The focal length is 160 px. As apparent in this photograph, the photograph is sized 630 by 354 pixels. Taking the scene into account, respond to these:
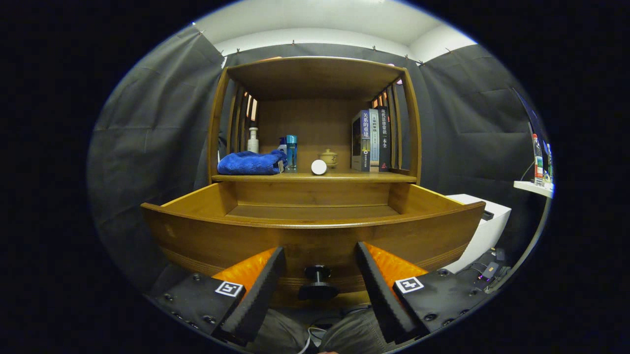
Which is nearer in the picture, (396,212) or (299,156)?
(396,212)

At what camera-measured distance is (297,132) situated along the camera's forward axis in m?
0.703

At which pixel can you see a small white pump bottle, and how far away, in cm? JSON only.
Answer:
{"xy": [253, 140], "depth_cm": 57.9}

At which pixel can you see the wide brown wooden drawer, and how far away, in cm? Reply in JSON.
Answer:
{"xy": [315, 216], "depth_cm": 42.6}

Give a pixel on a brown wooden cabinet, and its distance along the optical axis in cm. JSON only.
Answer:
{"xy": [315, 123], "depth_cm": 69.9}

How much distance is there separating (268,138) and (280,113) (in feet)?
0.489

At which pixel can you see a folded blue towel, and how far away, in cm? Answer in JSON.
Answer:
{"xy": [251, 163], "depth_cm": 37.5}

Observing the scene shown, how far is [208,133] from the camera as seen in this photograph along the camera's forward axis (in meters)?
0.332

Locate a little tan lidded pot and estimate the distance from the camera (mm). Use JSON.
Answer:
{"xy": [329, 158], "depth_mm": 625}

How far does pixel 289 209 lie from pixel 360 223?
0.353m

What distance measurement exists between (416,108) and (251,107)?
2.058ft

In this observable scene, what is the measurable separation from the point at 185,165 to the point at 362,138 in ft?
3.215

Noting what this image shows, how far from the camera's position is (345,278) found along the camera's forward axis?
0.488 ft

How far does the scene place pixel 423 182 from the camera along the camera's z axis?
1.103 meters

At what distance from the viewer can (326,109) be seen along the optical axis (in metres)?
0.690

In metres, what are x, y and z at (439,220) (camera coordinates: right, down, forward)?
(0.141, 0.049, 0.146)

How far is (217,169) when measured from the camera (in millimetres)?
378

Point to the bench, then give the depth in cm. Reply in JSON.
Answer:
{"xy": [344, 177], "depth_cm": 37.0}

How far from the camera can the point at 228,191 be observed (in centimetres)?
41.6

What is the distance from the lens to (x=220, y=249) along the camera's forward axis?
139 millimetres

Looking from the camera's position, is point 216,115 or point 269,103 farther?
point 269,103

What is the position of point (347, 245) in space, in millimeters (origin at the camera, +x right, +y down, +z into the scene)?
(27, 68, 142)
